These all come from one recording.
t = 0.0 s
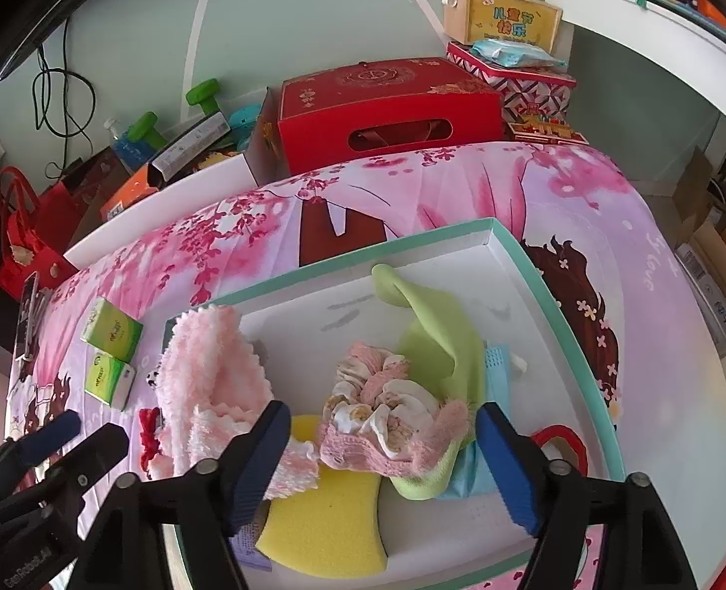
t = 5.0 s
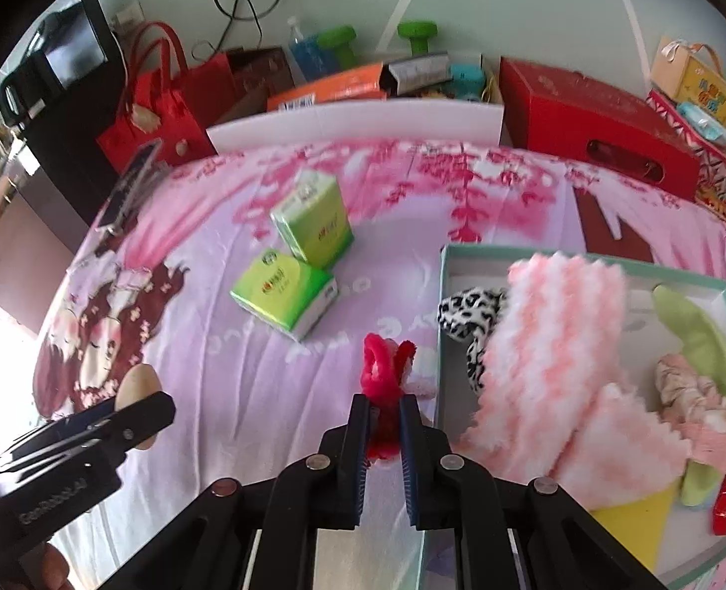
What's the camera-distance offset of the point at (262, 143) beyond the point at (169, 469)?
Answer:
0.221 m
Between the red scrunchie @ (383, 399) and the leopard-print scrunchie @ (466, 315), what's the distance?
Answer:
0.052 m
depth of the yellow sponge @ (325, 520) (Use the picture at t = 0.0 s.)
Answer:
0.132 m
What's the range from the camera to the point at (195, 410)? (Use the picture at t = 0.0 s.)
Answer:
0.138 m
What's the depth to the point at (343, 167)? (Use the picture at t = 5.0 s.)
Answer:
0.298 m
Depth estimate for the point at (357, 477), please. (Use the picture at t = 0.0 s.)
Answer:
0.142 m
